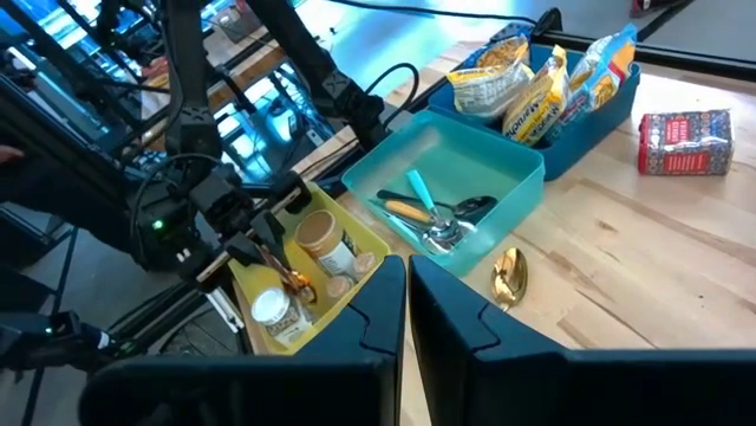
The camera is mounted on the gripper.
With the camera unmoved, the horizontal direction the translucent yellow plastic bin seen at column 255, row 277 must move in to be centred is right.
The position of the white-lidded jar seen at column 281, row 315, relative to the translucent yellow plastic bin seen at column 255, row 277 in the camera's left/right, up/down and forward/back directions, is 82 millimetres to the right, 13 millimetres down and 170 millimetres back.
